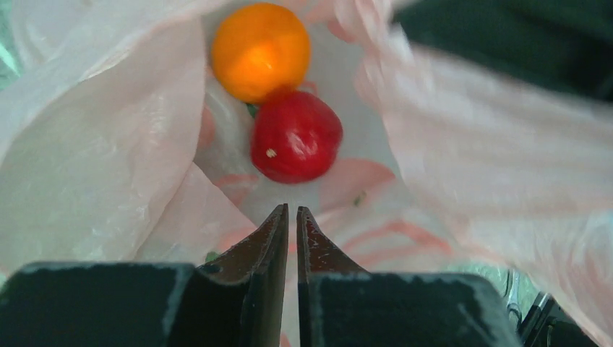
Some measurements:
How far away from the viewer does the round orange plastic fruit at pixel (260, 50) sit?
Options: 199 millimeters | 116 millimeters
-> 199 millimeters
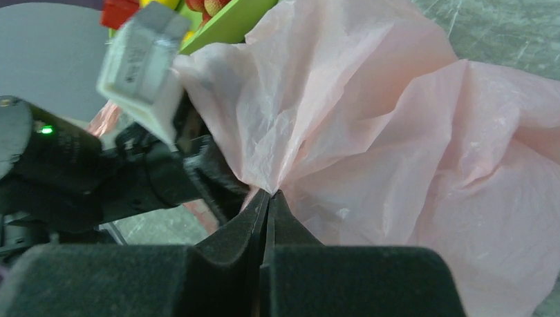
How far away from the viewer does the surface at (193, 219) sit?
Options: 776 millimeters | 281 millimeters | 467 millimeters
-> 467 millimeters
